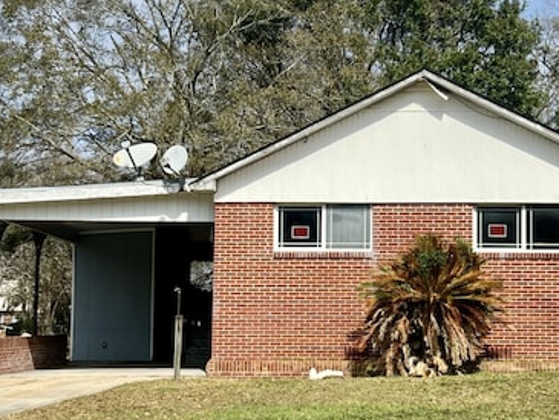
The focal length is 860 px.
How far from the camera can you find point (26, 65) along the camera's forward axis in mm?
28425

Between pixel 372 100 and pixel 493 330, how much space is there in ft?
13.7

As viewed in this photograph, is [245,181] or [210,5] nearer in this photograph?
[245,181]

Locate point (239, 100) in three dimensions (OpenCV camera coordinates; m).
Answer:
(-1.29, -3.58, 28.51)

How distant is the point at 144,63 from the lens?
29402mm

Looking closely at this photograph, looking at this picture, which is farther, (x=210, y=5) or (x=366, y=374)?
(x=210, y=5)

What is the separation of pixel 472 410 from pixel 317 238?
5.58 m

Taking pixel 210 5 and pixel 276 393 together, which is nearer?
pixel 276 393

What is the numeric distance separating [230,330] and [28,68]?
688 inches

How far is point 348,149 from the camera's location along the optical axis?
1408 centimetres

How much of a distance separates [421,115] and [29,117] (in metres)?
17.9

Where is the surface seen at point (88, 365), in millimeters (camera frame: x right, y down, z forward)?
(-3963, 3226, 17977)

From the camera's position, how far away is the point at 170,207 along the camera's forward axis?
48.8ft

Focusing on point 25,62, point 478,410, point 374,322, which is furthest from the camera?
point 25,62

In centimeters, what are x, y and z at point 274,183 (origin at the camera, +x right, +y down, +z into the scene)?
(-7, -43, 1410)

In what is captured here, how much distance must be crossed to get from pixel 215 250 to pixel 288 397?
14.0ft

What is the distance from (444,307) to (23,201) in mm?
7438

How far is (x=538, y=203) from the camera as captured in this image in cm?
1363

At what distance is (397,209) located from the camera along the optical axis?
13885mm

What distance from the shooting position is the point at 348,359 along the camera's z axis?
44.8 feet

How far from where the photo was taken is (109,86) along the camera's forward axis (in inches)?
1135

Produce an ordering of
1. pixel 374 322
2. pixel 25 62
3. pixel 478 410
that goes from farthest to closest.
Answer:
pixel 25 62, pixel 374 322, pixel 478 410

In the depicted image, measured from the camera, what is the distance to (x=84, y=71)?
28.8m
